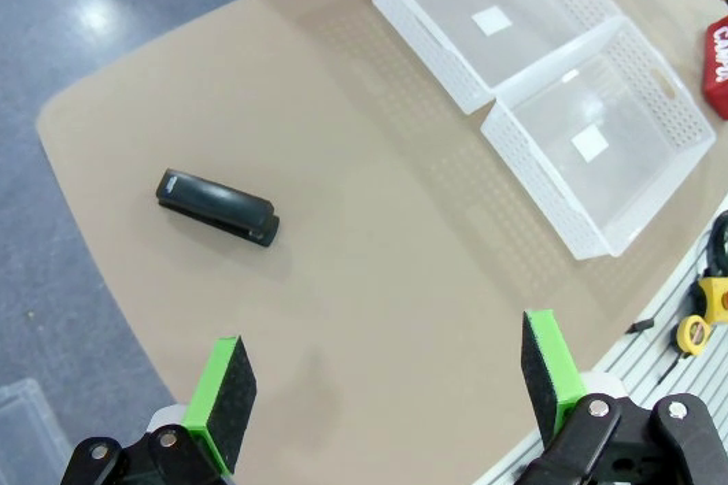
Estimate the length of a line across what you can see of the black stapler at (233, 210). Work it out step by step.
True span ≈ 11.9 cm
Endpoints: (161, 182), (277, 227)
Span in the image = √((277 - 161)² + (227 - 182)²) = 124 px
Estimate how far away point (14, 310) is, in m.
1.206
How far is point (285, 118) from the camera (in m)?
0.531
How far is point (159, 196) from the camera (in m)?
0.450
